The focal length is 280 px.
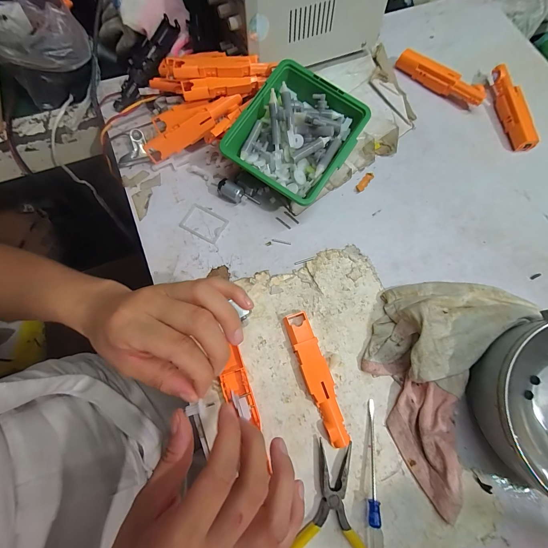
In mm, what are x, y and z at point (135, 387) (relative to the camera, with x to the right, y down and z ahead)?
(-182, 149, 364)

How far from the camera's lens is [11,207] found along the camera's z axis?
2.306ft

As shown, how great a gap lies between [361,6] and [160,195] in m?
0.314

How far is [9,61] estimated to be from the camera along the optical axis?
0.325m

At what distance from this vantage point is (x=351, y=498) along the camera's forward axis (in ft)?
0.763

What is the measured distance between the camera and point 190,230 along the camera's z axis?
0.982 feet

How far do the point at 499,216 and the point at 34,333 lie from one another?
0.924 metres

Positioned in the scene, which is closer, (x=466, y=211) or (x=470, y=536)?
(x=470, y=536)

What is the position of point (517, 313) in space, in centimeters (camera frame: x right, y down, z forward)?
(22.2, 3.6, 25.3)

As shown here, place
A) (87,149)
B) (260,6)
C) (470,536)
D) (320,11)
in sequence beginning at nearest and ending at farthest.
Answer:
(470,536), (260,6), (320,11), (87,149)

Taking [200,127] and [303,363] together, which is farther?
[200,127]

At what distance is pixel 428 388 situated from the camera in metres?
0.246

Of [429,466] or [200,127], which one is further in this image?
[200,127]

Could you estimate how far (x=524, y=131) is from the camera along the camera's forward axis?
327 millimetres

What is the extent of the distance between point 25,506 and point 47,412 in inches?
3.24

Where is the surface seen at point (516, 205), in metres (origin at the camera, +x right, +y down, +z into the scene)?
(0.278, -0.078, 0.319)

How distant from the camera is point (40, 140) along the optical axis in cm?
34.6

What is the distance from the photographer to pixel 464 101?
13.90 inches

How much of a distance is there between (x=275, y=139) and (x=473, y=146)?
0.829 feet

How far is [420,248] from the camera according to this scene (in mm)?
303

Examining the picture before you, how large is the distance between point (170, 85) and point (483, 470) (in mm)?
483

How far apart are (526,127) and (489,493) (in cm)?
38.9

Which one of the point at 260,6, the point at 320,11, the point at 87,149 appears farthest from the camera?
the point at 87,149
